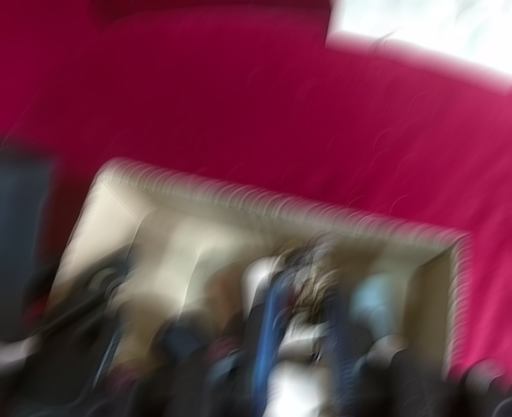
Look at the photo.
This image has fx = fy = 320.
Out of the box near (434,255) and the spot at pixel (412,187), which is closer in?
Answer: box near (434,255)
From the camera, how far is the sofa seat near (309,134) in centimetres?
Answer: 25
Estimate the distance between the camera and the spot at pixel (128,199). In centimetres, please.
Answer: 21
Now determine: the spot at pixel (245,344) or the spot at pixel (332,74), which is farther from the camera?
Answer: spot at pixel (332,74)
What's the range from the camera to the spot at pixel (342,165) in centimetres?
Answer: 24
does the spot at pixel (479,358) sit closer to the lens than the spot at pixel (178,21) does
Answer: Yes
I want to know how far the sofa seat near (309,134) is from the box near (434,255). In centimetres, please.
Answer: 14
